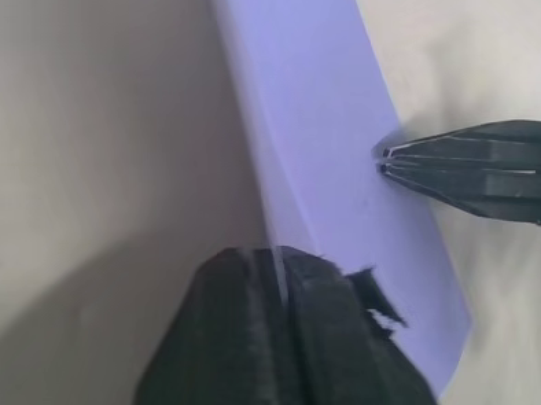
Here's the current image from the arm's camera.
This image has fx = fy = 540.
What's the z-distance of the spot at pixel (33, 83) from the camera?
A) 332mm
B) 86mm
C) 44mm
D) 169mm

B

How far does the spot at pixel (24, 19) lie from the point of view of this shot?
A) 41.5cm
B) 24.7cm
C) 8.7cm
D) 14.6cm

C

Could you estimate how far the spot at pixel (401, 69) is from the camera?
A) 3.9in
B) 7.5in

B

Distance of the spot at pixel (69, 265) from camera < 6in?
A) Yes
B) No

A

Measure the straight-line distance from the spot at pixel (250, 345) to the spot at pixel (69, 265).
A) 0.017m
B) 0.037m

B

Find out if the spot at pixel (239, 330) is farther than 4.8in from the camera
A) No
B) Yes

A

